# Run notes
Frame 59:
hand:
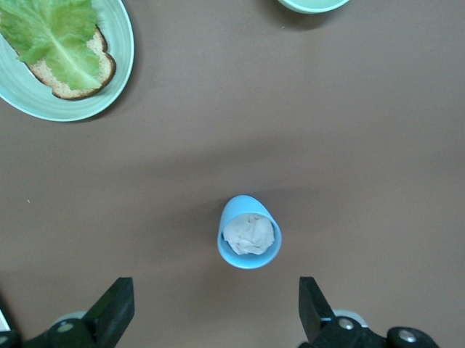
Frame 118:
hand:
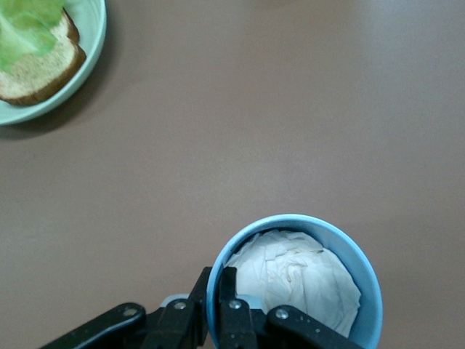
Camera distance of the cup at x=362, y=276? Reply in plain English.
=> Around 14.3 centimeters.
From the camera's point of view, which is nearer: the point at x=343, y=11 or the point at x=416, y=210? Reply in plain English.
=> Closer: the point at x=416, y=210
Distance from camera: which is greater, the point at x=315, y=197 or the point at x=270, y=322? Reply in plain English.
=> It would be the point at x=315, y=197.
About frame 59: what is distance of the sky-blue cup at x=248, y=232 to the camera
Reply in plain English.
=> That's 37.9 centimeters.
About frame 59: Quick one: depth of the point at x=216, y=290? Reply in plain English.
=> It's 47.9 centimeters away.
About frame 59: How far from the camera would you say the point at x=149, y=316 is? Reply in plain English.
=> 48.4 centimeters, roughly.
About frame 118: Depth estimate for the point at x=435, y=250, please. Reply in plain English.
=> Close to 21.3 centimeters.
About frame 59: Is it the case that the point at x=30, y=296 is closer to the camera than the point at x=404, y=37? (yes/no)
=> No.
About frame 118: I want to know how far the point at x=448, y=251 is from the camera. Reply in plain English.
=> Looks like 21.2 centimeters.
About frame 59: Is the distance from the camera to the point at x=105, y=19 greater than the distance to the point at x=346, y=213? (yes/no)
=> No.
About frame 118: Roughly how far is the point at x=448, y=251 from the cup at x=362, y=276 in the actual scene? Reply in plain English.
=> About 12.0 centimeters, straight-line.
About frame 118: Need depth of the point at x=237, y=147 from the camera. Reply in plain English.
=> Depth: 24.6 centimeters.
